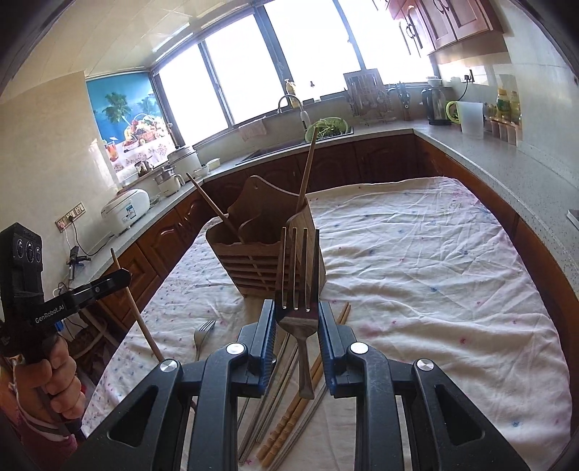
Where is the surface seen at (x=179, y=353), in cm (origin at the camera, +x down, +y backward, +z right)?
(17.6, -30.9, -19.3)

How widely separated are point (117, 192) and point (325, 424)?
187.9 centimetres

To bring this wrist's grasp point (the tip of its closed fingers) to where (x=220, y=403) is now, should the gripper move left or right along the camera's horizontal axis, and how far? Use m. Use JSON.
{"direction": "left", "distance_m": 0.022}

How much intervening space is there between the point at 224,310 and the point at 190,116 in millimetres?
2357

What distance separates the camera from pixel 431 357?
194mm

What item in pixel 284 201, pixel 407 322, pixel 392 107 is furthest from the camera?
pixel 392 107

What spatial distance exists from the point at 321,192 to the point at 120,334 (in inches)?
45.70

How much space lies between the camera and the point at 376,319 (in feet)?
0.878

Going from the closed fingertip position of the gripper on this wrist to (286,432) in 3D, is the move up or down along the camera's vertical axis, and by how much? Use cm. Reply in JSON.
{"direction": "down", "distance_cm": 15.9}

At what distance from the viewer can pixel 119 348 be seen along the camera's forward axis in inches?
13.75

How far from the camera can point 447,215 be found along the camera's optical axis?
1.251 feet

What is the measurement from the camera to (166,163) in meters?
1.727

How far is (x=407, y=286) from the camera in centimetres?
28.6

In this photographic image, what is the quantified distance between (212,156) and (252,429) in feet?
7.236

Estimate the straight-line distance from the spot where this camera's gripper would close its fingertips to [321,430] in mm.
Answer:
160

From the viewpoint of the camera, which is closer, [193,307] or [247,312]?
[247,312]

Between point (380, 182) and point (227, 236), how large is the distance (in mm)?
1130

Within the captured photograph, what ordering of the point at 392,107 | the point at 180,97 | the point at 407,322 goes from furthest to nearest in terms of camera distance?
the point at 180,97 > the point at 392,107 > the point at 407,322

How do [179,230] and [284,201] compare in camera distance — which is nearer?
[284,201]

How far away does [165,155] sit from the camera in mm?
1888

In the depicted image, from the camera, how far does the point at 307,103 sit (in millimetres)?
1530

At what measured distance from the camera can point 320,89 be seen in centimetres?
150.2

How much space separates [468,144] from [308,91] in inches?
56.24

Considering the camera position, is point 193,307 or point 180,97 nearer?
point 193,307

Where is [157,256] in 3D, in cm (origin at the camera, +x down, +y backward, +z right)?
(4.5, -108.6, -77.1)

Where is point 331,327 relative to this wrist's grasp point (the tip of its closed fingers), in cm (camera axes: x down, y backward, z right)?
(-0.2, 3.7, 1.5)

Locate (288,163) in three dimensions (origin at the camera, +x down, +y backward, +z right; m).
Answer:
(-0.515, -1.281, -0.036)
